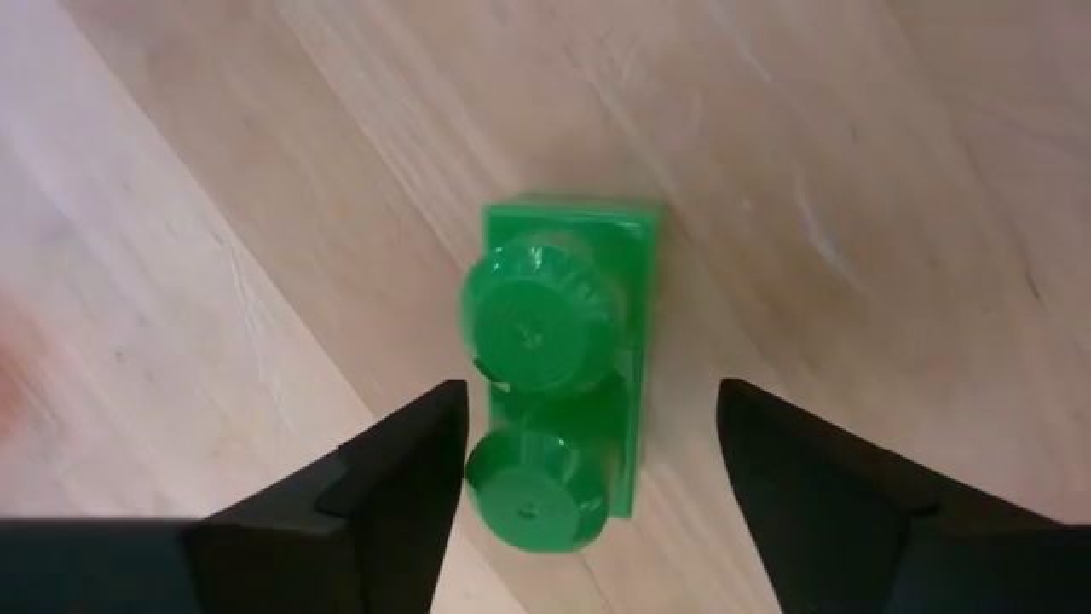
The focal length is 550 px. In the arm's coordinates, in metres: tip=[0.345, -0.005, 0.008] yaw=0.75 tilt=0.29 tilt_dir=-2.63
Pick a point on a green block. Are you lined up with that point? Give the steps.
Green block: pixel (559, 367)
Going straight down, the gripper lands at: (601, 408)
Error right in the image: about -0.003 m
Error up in the image: about 0.016 m
Image right, in the arm's axes = (cos(yaw), sin(yaw)) = (cos(0.75), sin(0.75)) = (0.732, 0.682)
Image up, in the arm's axes = (-sin(yaw), cos(yaw)) = (-0.682, 0.732)
Move = error right * image right + error up * image up = -0.003 * (0.732, 0.682) + 0.016 * (-0.682, 0.732) = (-0.013, 0.010) m
Target = tip + move = (0.345, -0.005) + (-0.013, 0.010) = (0.332, 0.005) m
Length of the move = sqrt((-0.013)^2 + 0.010^2) = 0.016 m
Lined up (within 0.02 m)? 0.016 < 0.02, so yes
